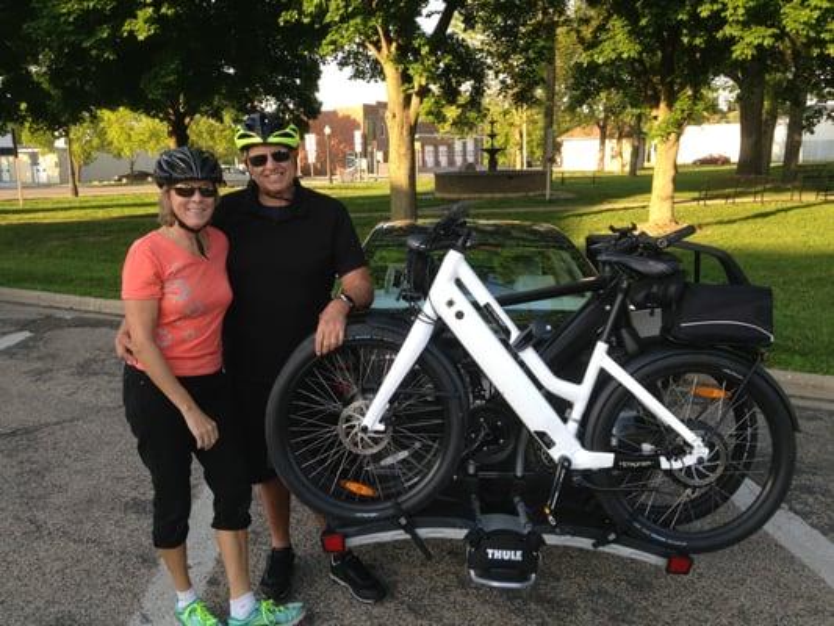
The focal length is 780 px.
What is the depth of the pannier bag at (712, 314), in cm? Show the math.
Endpoints: (663, 315), (773, 320)
Physical size ≈ 36.0 cm
Apparent size = √((773 − 663)² + (320 − 315)²) = 110 px
Depth = focal length × physical size ÷ apparent size = 780 × 36.0 ÷ 110 = 255.3 cm
